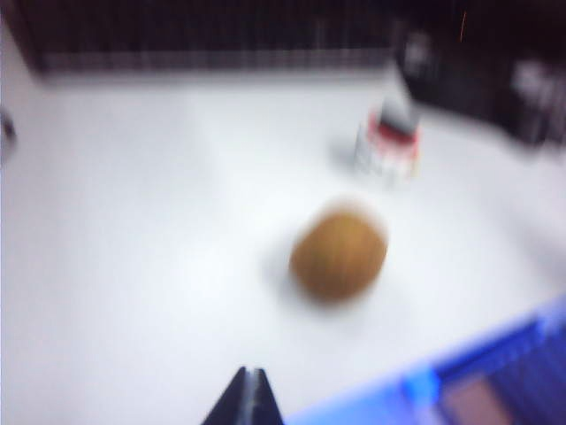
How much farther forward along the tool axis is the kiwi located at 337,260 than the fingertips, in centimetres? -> 11.9
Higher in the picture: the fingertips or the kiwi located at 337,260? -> the kiwi located at 337,260
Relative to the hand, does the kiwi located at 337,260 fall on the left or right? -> right
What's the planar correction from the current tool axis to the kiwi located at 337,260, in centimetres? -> right by 3.4; down by 5.2
